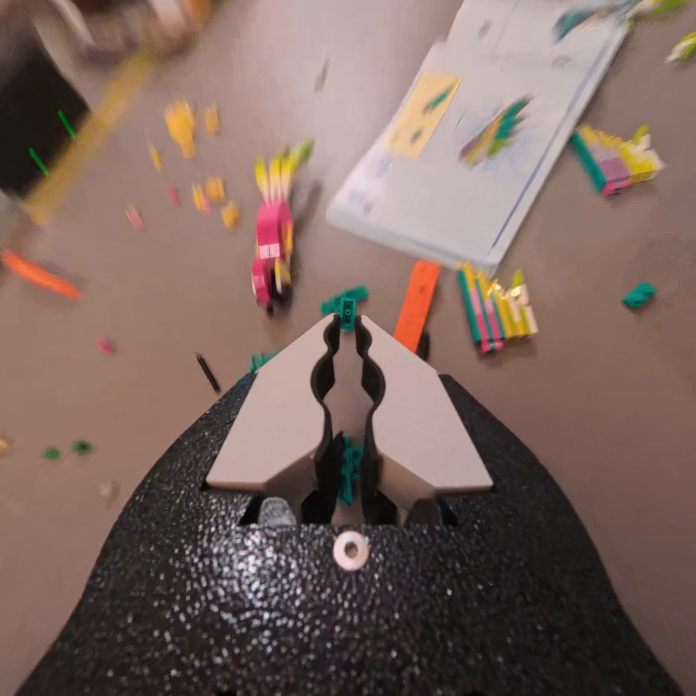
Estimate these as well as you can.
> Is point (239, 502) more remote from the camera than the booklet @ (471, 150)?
no
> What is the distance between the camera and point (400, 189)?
21.5 centimeters
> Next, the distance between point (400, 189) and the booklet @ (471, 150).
5.9 centimeters
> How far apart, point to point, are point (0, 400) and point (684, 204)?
48.5 centimeters
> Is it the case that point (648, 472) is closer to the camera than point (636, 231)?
yes
